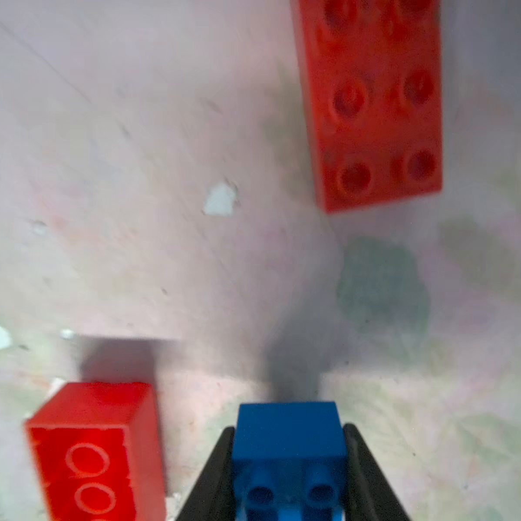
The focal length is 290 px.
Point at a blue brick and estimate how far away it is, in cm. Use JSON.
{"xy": [288, 447], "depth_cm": 8.0}
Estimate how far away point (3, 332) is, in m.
0.104
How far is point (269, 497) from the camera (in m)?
0.077
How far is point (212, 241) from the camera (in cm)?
9.8
